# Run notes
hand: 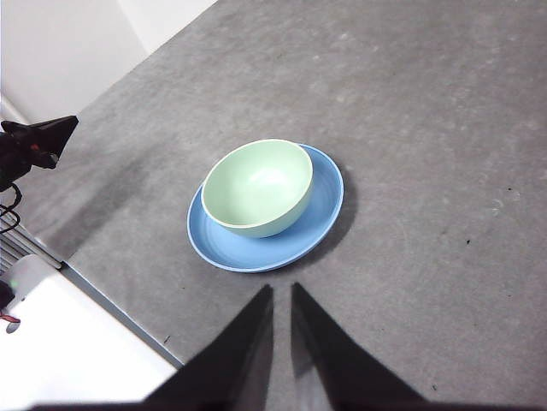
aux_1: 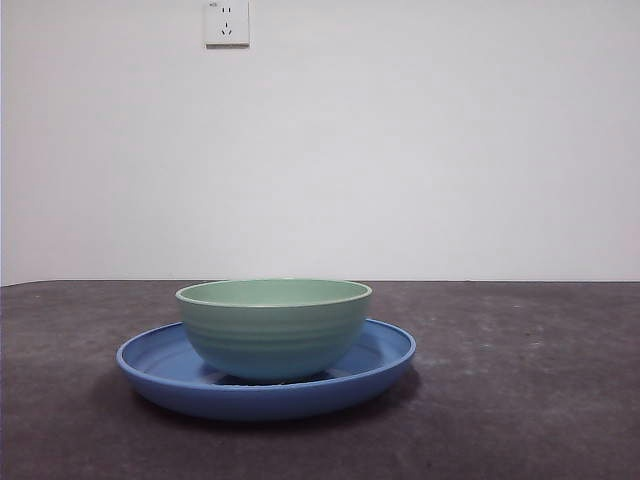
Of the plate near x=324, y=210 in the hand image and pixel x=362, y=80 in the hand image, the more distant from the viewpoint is pixel x=362, y=80 in the hand image.
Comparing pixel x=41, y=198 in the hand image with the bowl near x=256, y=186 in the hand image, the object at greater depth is pixel x=41, y=198 in the hand image.
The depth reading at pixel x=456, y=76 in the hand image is 54.8 cm.
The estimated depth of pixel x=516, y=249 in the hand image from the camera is 37.1 cm.
